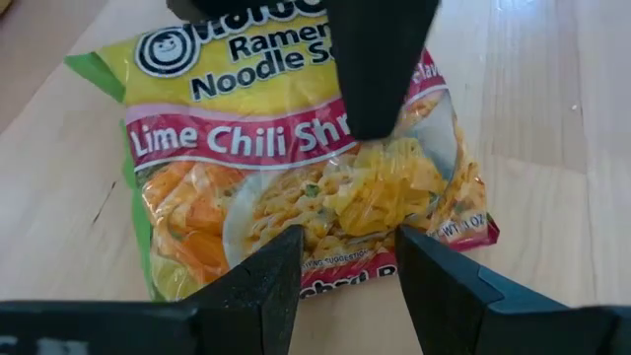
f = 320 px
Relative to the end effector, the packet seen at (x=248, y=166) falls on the left.
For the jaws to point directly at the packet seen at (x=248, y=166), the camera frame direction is up.
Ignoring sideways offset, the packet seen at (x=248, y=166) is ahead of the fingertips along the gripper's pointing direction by 0.7 cm.
